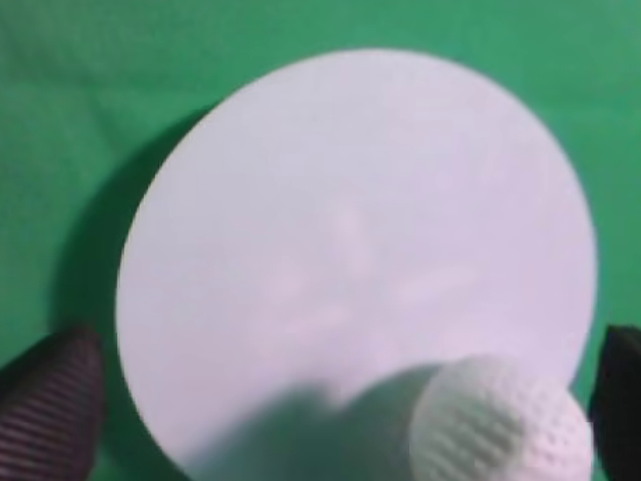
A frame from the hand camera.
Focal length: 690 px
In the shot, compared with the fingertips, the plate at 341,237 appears higher.
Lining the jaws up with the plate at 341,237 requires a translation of 0.002 m to the left and 0.005 m up.
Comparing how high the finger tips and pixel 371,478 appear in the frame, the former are higher.
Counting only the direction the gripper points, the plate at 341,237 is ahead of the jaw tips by 0.050 m.
